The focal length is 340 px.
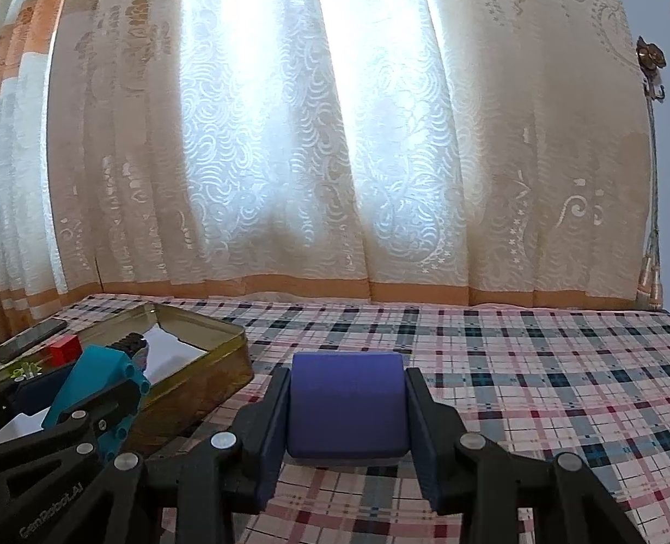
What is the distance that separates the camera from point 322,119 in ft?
1.35

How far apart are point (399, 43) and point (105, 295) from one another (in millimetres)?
728

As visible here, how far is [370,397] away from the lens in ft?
0.34

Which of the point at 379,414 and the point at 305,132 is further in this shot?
the point at 305,132

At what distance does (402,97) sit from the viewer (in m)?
0.39

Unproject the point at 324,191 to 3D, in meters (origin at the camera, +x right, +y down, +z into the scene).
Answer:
(-0.015, -0.110, 0.449)

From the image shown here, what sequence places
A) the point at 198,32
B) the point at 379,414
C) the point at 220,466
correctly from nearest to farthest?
the point at 220,466 < the point at 379,414 < the point at 198,32

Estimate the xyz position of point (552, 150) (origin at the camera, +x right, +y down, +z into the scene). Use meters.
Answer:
(0.287, -0.167, 0.356)

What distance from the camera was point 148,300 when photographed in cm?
57.0

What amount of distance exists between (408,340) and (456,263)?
0.465ft

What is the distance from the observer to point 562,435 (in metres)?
0.19

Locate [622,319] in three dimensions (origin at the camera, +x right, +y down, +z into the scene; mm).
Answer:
(423, 64, 353)

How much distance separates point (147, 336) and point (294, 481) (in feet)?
1.00

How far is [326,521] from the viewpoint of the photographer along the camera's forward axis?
15.7 centimetres

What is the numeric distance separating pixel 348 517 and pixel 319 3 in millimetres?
568

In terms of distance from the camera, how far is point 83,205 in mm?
562

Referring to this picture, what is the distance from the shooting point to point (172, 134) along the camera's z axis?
0.47 meters

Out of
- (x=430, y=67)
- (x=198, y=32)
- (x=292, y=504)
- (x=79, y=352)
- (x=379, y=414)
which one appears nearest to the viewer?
(x=379, y=414)

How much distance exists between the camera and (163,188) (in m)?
0.50

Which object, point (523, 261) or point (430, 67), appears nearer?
point (430, 67)

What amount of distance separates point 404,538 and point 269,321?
0.35 meters

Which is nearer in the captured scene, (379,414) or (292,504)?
(379,414)

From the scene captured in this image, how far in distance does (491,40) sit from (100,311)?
2.567ft
